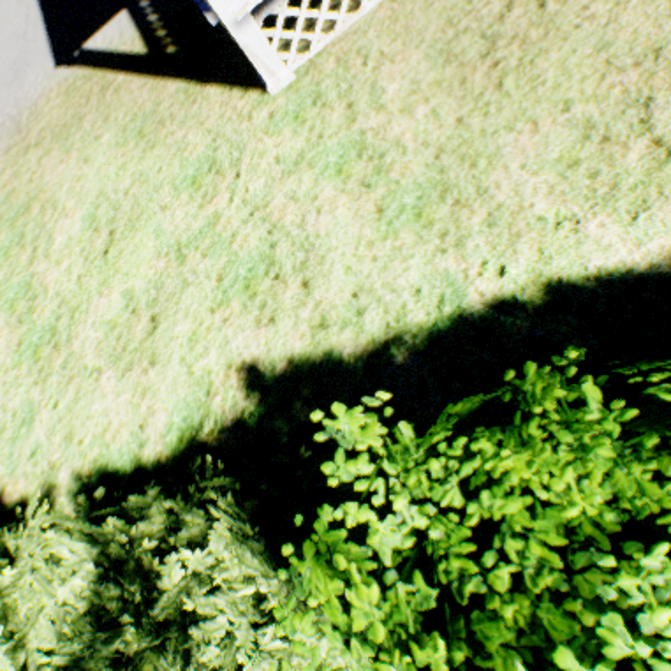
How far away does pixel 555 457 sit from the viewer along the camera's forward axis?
1840 mm

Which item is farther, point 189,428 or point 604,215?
point 189,428

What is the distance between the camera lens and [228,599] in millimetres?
3102

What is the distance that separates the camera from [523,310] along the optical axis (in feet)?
12.2

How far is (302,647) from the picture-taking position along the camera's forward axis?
1780 mm

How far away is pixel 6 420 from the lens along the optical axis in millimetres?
5259

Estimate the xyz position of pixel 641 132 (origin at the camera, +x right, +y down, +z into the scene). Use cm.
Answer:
(195, -133, 381)

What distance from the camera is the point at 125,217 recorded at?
223 inches

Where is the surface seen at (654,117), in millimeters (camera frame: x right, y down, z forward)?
(2031, -1438, 3818)

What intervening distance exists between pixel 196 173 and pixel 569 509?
4.76 metres

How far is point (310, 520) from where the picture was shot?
10.4 ft

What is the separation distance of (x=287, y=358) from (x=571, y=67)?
2975 millimetres

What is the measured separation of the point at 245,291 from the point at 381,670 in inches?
132

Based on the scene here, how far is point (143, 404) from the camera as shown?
4.65m

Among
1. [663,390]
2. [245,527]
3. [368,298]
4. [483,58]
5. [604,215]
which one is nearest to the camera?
[663,390]

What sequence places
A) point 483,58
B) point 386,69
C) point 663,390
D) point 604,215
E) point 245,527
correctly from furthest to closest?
1. point 386,69
2. point 483,58
3. point 604,215
4. point 245,527
5. point 663,390

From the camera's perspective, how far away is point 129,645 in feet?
10.5

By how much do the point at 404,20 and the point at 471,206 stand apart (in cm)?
224

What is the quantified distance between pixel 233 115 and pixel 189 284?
6.41 ft

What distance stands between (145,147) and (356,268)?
10.8ft

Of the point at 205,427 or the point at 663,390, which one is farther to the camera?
the point at 205,427

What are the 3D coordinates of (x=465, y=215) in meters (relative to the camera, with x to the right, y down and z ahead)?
(0.90, -0.87, 4.10)

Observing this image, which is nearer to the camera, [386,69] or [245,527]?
[245,527]
